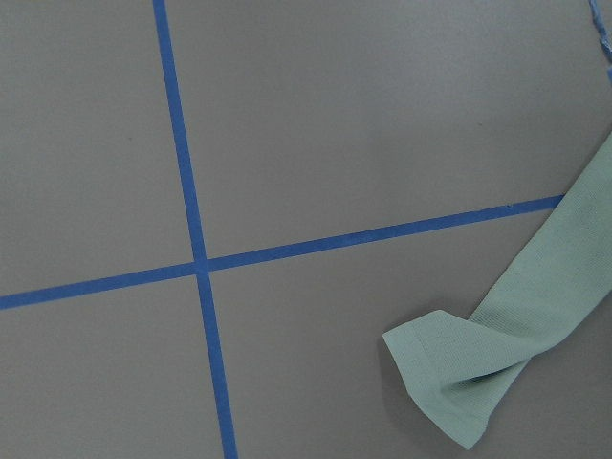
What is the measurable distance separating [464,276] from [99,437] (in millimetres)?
311

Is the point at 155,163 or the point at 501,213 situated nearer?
the point at 155,163

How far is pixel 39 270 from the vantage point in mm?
339

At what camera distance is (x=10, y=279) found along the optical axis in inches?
13.21

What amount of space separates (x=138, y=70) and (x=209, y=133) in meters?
0.08

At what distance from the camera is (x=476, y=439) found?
336mm

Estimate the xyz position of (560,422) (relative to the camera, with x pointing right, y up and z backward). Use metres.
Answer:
(0.210, -0.157, -0.366)

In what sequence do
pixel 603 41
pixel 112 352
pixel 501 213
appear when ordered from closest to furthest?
pixel 112 352 → pixel 501 213 → pixel 603 41

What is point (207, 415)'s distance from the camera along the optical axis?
1.108 ft

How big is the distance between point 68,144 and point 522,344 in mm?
390

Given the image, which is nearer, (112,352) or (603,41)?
(112,352)

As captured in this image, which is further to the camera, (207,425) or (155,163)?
(155,163)

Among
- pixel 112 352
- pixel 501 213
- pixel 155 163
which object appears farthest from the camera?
pixel 501 213

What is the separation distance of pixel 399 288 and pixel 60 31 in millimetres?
350

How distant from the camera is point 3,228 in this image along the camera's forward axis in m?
0.34

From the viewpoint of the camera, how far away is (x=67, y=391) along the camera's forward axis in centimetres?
33.0

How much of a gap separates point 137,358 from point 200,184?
14.3 cm

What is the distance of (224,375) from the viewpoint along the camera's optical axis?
34.3 cm

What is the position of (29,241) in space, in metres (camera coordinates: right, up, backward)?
(-0.213, -0.007, -0.341)

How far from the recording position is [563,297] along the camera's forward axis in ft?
1.21

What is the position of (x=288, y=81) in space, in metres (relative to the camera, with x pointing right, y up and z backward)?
(-0.016, 0.128, -0.380)

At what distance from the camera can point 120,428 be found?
1.083ft

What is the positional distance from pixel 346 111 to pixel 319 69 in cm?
4.4
